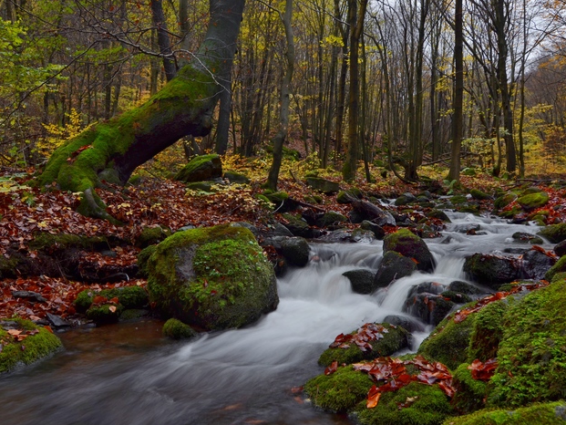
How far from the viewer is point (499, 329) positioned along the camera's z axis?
11.3ft

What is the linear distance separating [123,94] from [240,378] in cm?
2240

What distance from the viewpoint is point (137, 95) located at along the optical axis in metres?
23.9

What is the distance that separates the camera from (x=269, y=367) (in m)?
5.29

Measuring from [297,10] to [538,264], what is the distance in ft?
77.1

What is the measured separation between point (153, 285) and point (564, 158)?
1314 inches

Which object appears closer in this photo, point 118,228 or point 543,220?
point 118,228

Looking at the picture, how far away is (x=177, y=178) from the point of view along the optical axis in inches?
526

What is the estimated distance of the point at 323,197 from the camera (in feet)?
48.1

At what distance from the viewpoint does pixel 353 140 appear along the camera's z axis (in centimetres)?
1755

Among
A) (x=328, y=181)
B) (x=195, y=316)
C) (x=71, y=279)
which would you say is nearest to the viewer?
(x=195, y=316)

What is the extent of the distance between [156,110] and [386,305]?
6.98 meters

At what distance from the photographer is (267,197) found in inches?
469

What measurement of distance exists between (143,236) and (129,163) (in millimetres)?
2806

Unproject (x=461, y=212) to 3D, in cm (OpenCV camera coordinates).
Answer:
(604, 1, 1425)

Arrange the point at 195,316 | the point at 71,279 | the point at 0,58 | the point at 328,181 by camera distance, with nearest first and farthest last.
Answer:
1. the point at 195,316
2. the point at 71,279
3. the point at 0,58
4. the point at 328,181

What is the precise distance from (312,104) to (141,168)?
16.4 metres

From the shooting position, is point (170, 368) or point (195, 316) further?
point (195, 316)

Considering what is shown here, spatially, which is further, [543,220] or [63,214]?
[543,220]

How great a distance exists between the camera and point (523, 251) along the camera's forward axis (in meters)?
8.62

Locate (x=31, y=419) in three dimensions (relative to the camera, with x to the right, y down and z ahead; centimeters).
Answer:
(-231, 190, 374)

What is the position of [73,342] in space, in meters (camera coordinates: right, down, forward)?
(-2.75, 1.70, 5.35)

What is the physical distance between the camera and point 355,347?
4572 millimetres
